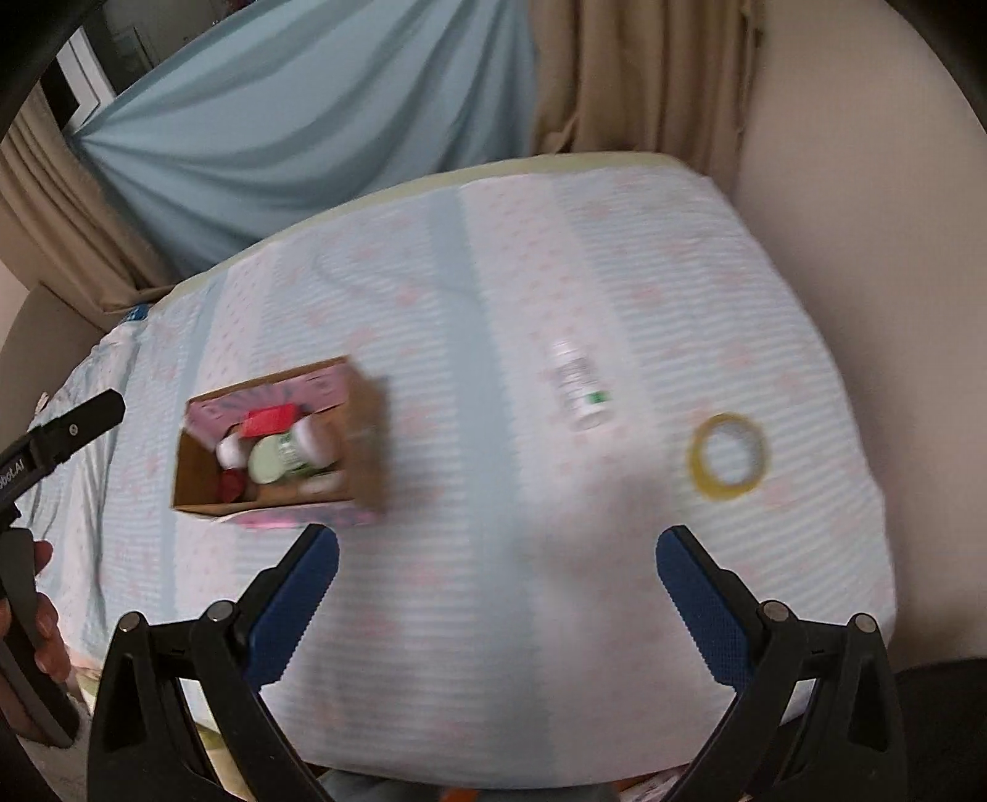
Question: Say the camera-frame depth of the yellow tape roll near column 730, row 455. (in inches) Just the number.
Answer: 14.7

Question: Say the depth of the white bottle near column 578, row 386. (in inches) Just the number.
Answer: 15.7

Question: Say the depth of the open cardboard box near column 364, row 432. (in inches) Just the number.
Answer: 16.0

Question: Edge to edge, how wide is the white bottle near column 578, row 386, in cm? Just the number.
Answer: 4.6

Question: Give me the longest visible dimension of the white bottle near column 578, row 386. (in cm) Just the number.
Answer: 10.4

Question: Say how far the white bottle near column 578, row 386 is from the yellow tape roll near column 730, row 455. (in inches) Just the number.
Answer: 7.9

